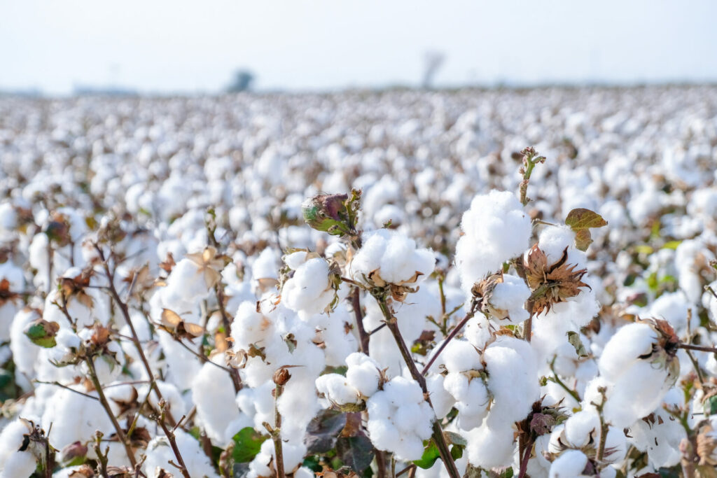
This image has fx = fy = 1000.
The cotton flower remnant seen at 550,279 and the plant branch seen at 109,410: which is further from the camera?
A. the cotton flower remnant
B. the plant branch
B
Looking at the picture, what's the actual width of the plant branch seen at 109,410? (in cm)
0.5 centimetres
Along whichever side is longest, how long is the open cotton boll seen at 490,236?
A. 9.7 centimetres
B. 17.0 centimetres
A
the open cotton boll seen at 490,236 how wide
A. 6.2 centimetres
B. 13.3 centimetres
A
Width across the cotton bud seen at 325,212, please.
A. 3.5 centimetres
B. 1.7 centimetres
C. 14.7 centimetres
D. 7.2 centimetres
A
In the real world, how wide is the cotton flower remnant seen at 550,279?
A. 1.9 centimetres
B. 3.5 centimetres
C. 6.3 centimetres
C
